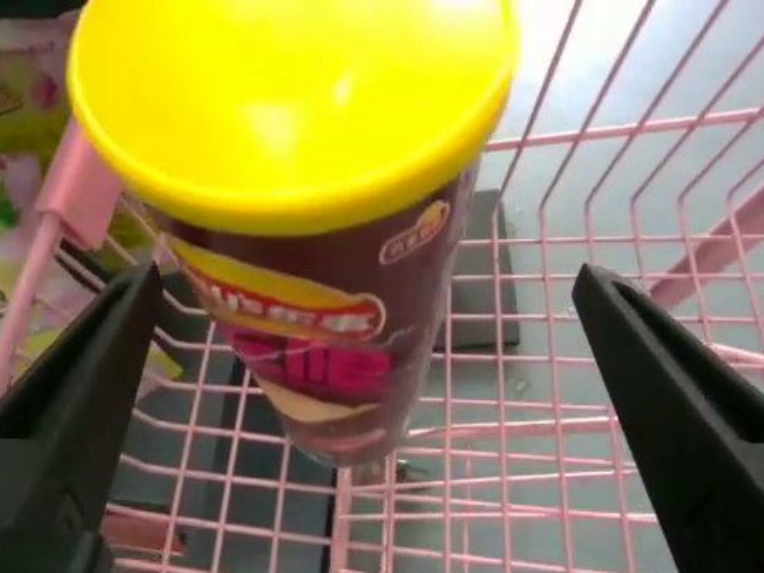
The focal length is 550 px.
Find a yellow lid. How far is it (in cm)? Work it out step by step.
Position in the image: (283, 115)
Edge pixels: (77, 117), (499, 117)
Apparent size = 499 - 77 = 422 px
Real size ≈ 5.8 cm
Distance from the camera = focal length * real size / apparent size = 550 * 5.8 / 422 = 7.6 cm
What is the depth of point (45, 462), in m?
0.074
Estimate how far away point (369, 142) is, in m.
0.070
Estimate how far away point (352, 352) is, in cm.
12.2
